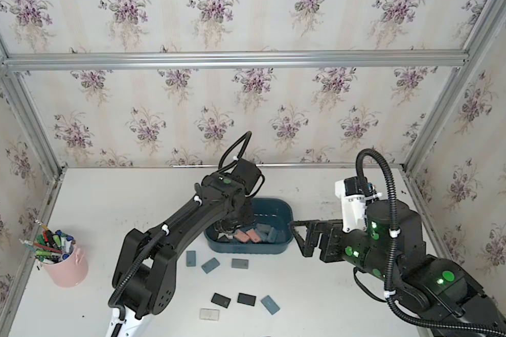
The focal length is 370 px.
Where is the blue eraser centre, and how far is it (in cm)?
(273, 308), 91.1 cm
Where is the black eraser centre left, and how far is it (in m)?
(218, 298), 0.927 m
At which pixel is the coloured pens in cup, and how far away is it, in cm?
(50, 247), 90.6 cm
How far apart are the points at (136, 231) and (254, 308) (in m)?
0.426
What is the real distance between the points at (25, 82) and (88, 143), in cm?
24.2
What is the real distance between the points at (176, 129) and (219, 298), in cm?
53.3
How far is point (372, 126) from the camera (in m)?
1.162
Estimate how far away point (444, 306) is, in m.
0.463
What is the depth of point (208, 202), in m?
0.694
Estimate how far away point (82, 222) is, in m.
1.085
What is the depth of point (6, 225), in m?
0.993
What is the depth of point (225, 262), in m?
0.991
